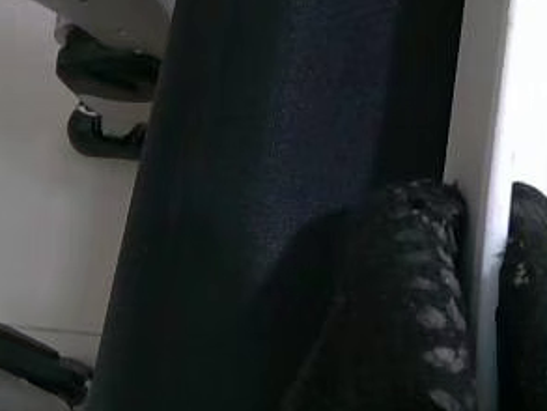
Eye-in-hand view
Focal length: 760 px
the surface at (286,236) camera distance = 12.1 centimetres
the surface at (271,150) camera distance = 12.3 centimetres
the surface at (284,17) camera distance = 12.9 centimetres
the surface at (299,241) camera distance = 12.1 centimetres
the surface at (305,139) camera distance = 12.5 centimetres
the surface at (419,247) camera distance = 7.0 centimetres
